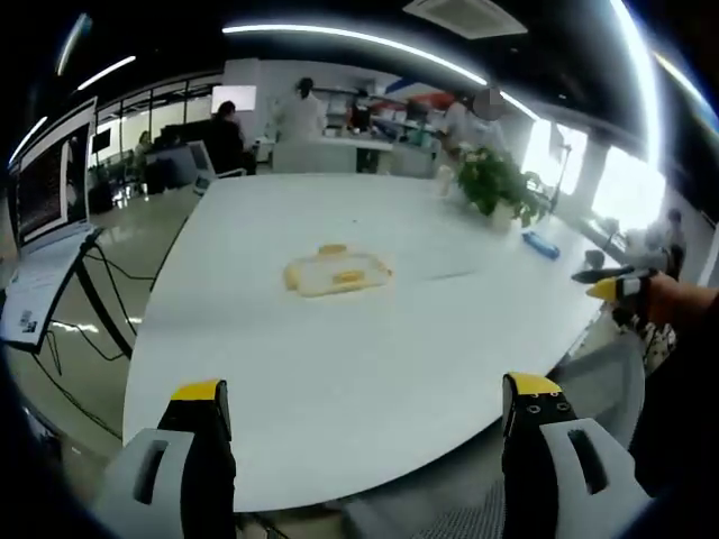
1. Depth check: is point (337, 421) in front of point (473, 103) from the camera's point of view?
yes
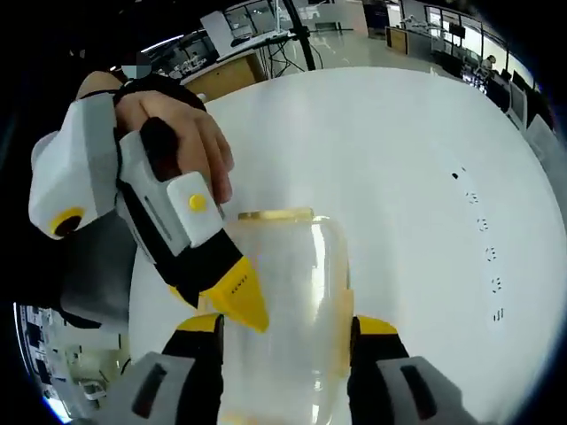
2. Depth check: is point (212, 282) in front of point (436, 179) from the camera's point of view?
yes
